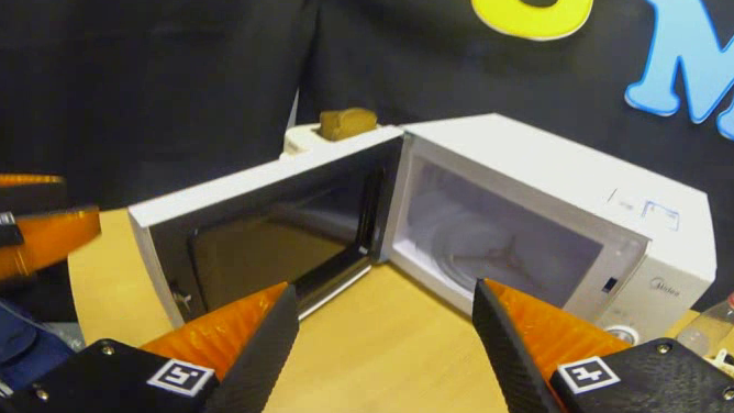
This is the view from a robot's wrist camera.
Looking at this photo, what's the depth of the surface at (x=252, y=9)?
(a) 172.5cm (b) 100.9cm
b
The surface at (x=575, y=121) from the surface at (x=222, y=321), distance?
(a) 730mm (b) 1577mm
a
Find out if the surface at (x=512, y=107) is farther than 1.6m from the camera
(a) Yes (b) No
b
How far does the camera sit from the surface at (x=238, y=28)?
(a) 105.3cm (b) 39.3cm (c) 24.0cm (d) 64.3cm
a
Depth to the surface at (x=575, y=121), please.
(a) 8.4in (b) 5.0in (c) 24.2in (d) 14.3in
c
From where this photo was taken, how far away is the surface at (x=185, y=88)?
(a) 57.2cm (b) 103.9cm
b
